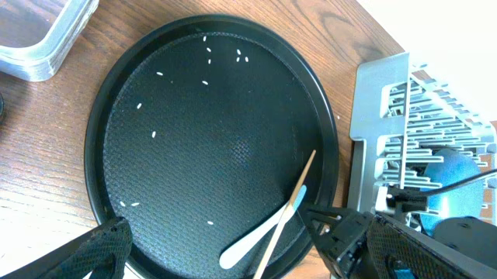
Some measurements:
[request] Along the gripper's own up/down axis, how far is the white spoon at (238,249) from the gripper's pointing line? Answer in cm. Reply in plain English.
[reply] In the gripper frame, the vertical correction needed to align with the white spoon at (238,249) is 19.8 centimeters down.
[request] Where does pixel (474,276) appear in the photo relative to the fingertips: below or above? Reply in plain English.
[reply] Pixel (474,276) appears below the fingertips in the photo.
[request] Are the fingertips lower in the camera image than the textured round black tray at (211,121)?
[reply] Yes.
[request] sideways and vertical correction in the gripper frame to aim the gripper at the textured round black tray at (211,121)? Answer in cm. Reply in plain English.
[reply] The in-plane displacement from the gripper axis to the textured round black tray at (211,121) amounts to 4.9 centimeters left and 4.8 centimeters down.
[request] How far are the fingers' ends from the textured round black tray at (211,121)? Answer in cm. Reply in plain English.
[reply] The distance separating the textured round black tray at (211,121) from the fingertips is 23.9 centimeters.
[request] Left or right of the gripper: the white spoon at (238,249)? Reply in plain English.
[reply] Relative to my fingers, the white spoon at (238,249) is on my left.
